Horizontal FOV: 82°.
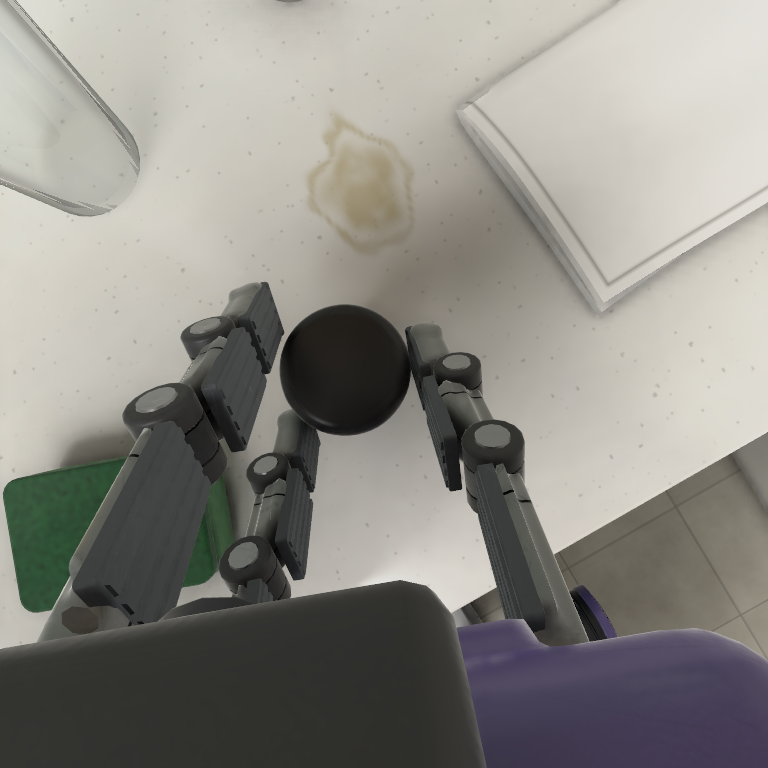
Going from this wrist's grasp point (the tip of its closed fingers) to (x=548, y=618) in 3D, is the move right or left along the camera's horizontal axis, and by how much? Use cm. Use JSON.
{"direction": "right", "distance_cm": 3.8}

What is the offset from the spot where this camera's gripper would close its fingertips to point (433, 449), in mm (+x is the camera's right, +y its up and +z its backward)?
(37, -33, -81)

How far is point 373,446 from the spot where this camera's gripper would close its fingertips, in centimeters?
8.8

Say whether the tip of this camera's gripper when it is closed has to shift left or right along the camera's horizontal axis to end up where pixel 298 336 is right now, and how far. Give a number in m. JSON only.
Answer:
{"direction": "left", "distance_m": 0.019}

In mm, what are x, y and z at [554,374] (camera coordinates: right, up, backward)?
(91, 5, -234)

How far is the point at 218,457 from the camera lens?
101 mm

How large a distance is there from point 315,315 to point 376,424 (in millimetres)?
43

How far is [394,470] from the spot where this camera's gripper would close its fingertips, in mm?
95

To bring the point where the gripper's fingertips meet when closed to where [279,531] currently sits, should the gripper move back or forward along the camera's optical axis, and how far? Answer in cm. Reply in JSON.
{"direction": "back", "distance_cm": 2.5}

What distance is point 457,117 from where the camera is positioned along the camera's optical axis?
0.24m

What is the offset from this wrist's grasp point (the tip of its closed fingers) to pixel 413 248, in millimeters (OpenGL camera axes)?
(27, 75, -83)

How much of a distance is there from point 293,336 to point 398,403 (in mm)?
43

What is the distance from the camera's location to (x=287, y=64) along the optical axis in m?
0.24

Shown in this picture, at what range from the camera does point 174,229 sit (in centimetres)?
24.1

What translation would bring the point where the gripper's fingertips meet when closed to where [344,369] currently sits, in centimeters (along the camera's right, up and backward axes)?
(-0.3, 0.7, 0.5)

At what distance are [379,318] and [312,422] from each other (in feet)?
0.14

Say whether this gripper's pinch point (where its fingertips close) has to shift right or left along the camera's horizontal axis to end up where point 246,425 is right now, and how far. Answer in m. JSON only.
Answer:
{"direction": "left", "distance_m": 0.023}

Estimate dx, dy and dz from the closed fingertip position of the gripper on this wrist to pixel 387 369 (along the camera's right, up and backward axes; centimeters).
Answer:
(1.2, 0.7, 0.5)

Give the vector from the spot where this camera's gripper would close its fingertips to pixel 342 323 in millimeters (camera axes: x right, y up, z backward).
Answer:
(-3, 22, 5)

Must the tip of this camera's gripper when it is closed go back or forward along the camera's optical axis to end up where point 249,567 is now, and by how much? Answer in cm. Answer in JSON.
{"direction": "back", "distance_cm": 3.5}
